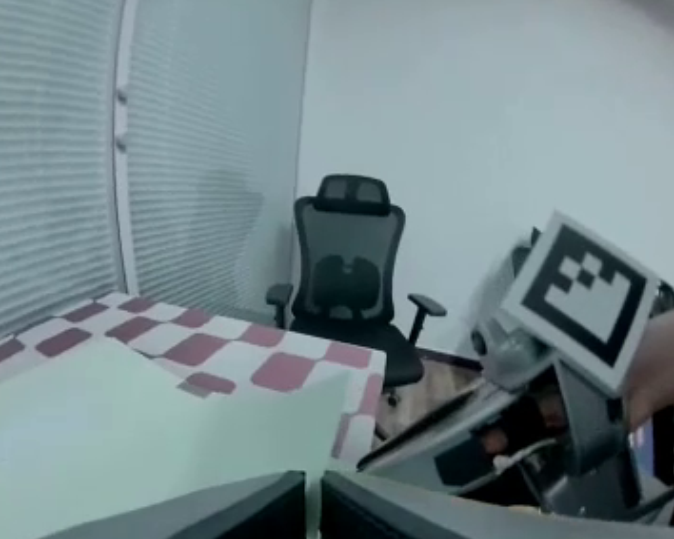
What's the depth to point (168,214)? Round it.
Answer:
29 inches
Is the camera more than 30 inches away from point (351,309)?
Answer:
Yes
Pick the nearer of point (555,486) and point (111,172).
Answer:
Point (555,486)
